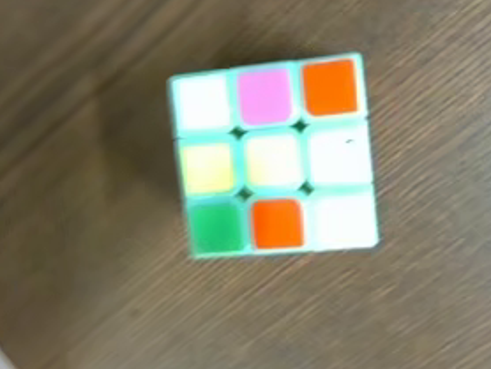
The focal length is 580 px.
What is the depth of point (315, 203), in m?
0.17
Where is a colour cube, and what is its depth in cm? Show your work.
Position in the image: (271, 119)
Edge pixels: (179, 169), (369, 149)
Size in the image = √((369 - 179)² + (169 - 149)²) = 191 px
Real size ≈ 5.5 cm
Depth = focal length · real size / size in the image = 580 · 5.5 / 191 = 16.7 cm
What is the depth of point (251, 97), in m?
0.17
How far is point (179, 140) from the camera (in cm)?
17.1
